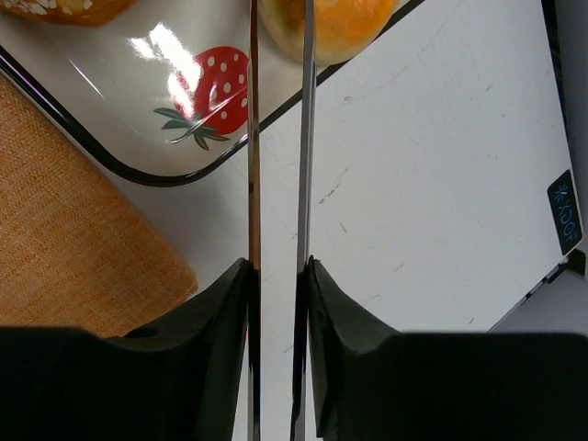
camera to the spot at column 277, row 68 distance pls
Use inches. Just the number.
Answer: 8.5
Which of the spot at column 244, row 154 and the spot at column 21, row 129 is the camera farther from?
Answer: spot at column 244, row 154
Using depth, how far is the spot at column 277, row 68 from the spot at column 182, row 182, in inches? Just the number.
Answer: 3.5
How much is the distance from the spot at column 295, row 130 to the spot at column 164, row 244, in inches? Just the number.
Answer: 4.4
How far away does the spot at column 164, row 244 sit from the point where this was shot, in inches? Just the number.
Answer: 8.3
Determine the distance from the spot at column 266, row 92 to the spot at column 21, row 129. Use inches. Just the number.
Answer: 5.0
